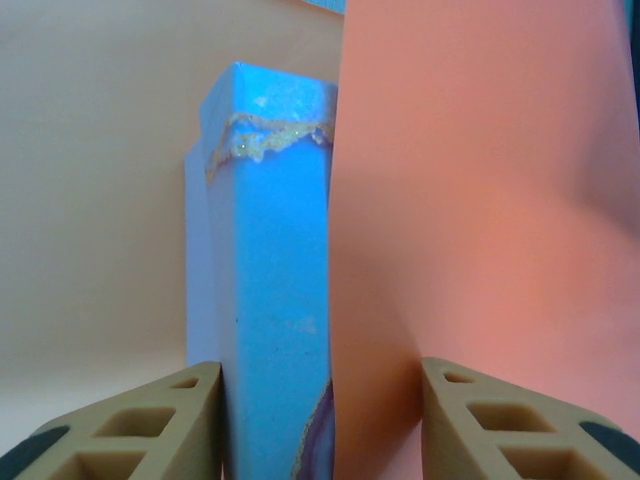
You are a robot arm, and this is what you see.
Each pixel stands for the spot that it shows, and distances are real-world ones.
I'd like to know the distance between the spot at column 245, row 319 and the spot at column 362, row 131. roughly 4 cm
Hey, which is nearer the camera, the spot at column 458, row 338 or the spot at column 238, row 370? Pretty sure it's the spot at column 238, row 370.
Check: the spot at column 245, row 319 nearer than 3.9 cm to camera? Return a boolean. false
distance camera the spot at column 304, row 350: 7 cm or so.
